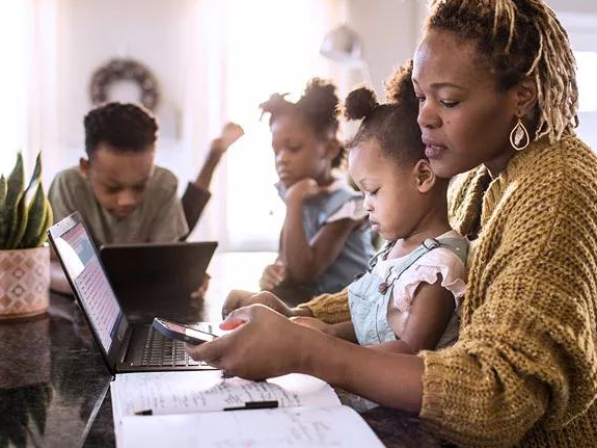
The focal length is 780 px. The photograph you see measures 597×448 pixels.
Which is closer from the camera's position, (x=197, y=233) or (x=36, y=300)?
(x=36, y=300)

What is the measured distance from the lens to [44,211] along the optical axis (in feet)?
5.50

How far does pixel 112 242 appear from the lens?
8.59 ft

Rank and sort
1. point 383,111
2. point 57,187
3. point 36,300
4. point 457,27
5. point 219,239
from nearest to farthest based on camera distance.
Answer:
point 457,27
point 383,111
point 36,300
point 57,187
point 219,239

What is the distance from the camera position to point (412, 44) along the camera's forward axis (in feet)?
20.2

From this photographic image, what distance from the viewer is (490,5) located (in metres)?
1.08

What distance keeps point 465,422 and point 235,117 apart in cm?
525

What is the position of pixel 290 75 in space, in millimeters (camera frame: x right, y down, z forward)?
(-63, -1142, 6028)

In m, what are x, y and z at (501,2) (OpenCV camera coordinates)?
(0.28, -0.31, 1.07)

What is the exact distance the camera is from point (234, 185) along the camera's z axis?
19.7 ft

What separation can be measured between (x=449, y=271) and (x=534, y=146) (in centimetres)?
22

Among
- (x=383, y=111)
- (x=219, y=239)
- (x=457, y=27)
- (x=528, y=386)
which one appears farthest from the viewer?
(x=219, y=239)

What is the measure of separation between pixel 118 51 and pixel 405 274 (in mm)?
5171

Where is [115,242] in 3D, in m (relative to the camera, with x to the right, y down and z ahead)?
(-0.61, 0.06, 2.62)

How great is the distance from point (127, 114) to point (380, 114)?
1.39 meters

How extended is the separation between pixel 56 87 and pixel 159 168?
3332 millimetres

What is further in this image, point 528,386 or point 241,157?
point 241,157

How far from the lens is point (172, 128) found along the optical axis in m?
5.97

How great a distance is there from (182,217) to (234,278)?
0.54 m

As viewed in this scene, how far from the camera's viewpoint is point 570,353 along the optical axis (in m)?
0.91

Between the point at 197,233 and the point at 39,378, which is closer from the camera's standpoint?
the point at 39,378

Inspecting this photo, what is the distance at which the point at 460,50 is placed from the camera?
1077 millimetres

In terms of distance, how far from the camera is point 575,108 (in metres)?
1.12
